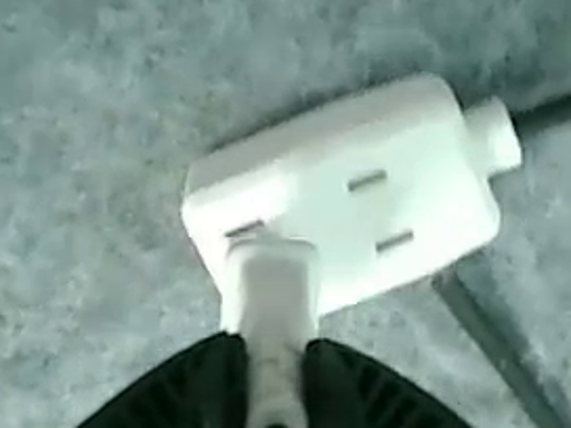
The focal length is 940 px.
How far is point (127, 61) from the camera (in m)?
0.159
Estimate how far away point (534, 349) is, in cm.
18.8
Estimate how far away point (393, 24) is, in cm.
16.0
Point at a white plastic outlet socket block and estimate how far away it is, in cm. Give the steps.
Pixel: (372, 179)
Endpoints: (203, 260), (515, 135)
Size in pixels = sqrt((515 - 203)^2 + (260 - 135)^2) = 336 px
True size: about 5.6 cm
Distance from the camera = focal length * true size / size in pixels = 940 * 5.6 / 336 = 15.7 cm
